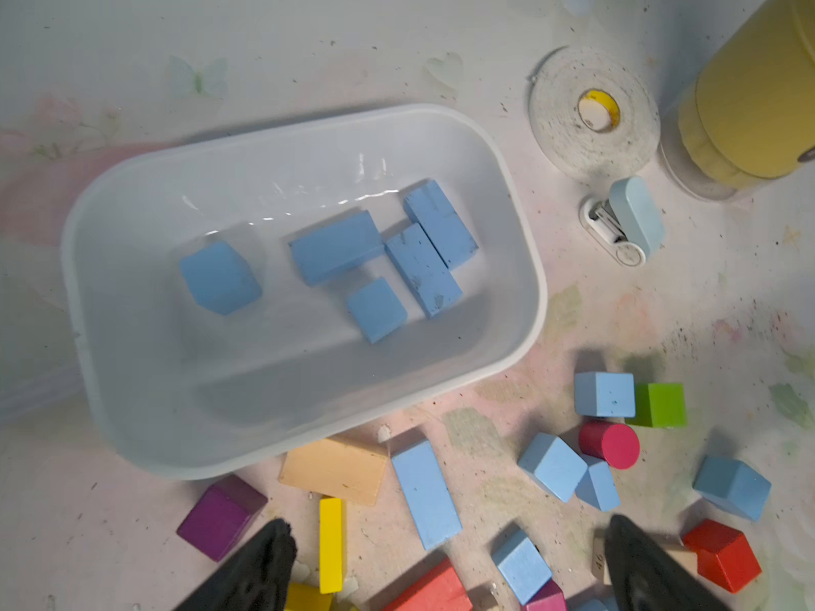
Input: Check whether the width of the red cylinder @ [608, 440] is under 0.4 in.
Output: Nope
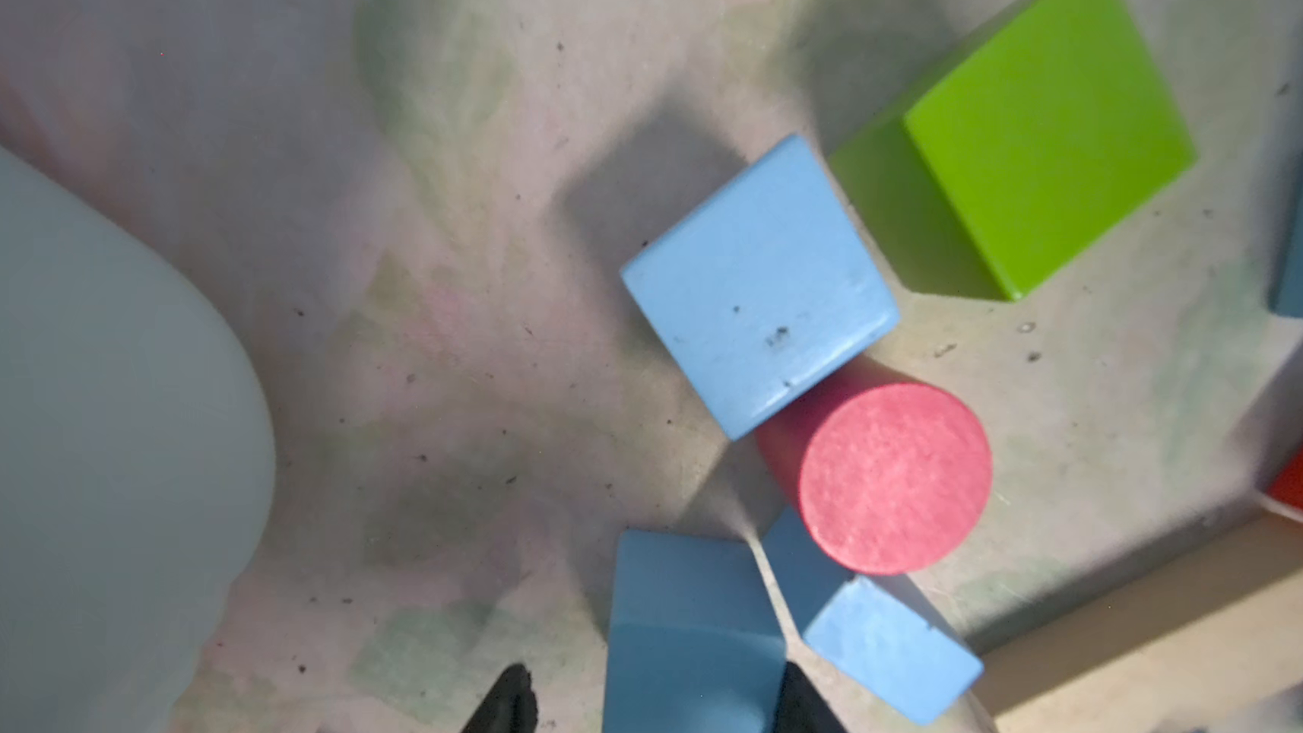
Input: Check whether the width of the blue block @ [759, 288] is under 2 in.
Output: Yep
